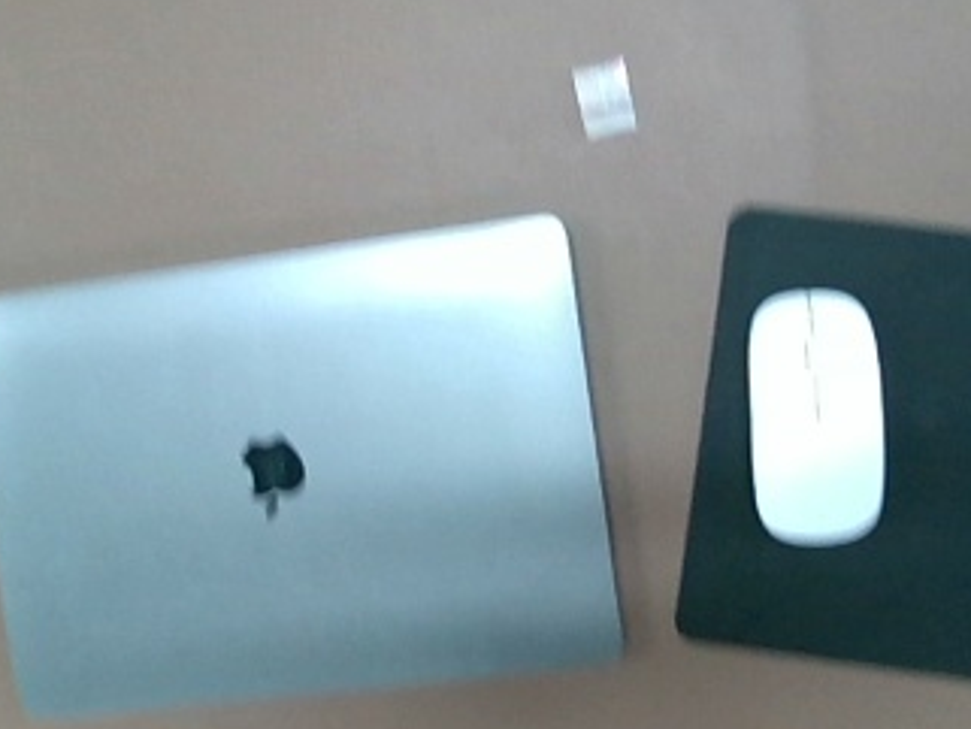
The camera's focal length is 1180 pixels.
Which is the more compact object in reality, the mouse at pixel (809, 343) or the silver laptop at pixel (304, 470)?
the mouse
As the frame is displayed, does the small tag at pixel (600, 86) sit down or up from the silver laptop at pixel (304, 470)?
up
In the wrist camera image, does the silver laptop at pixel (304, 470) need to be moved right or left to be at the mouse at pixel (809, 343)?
right
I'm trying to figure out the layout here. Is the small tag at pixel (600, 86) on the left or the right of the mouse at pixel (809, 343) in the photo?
left
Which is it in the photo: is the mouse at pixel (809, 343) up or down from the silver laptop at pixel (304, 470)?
up
